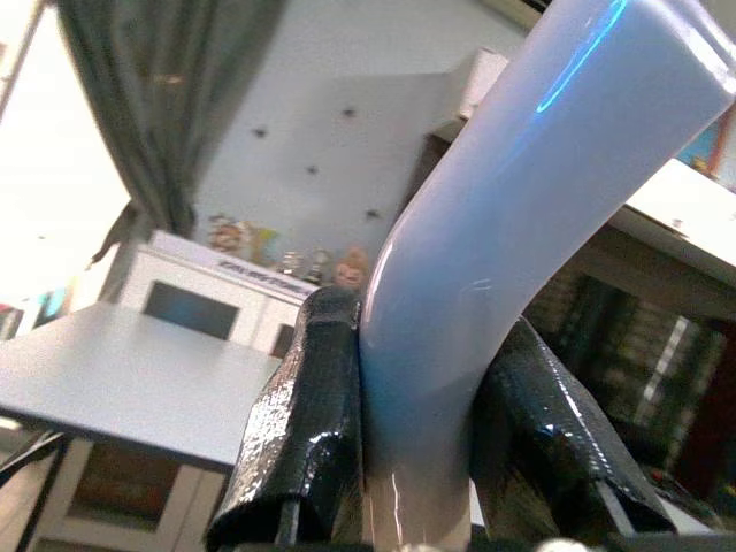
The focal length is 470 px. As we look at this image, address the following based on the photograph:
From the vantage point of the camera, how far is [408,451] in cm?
7.1

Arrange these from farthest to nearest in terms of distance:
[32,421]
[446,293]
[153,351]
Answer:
[153,351], [32,421], [446,293]

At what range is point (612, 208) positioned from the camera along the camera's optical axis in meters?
0.06

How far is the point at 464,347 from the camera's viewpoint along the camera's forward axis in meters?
0.07

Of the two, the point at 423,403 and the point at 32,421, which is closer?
the point at 423,403

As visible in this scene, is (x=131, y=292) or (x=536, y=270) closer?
(x=536, y=270)

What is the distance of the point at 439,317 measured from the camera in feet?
0.21

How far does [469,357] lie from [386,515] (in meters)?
0.03

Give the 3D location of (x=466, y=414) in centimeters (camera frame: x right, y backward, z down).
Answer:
(1.5, -7.0, 2.2)

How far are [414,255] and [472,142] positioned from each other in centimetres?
1.7

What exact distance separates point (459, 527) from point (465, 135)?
0.06 metres

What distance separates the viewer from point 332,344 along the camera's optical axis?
0.217ft

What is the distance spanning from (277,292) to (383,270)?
1010 mm

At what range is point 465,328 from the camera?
64mm

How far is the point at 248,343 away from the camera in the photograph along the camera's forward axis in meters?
1.05

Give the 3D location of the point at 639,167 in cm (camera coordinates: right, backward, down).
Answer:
(3.6, -6.2, -1.4)

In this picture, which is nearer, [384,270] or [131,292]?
[384,270]

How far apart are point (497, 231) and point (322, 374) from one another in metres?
0.03

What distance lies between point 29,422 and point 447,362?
61.7cm

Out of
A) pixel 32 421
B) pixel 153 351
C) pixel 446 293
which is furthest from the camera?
pixel 153 351

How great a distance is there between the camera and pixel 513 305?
6.4 centimetres

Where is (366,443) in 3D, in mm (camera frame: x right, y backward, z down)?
(0, -71, 27)

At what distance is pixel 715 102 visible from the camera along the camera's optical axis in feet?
0.20
